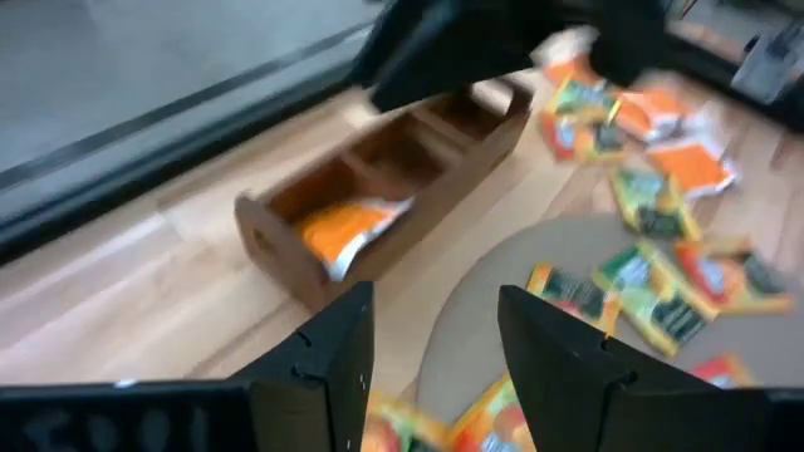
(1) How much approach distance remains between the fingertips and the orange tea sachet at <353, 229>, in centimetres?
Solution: 14.0 centimetres
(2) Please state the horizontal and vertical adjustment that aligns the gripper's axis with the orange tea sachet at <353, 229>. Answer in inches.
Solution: left: 1.7 inches and down: 1.2 inches
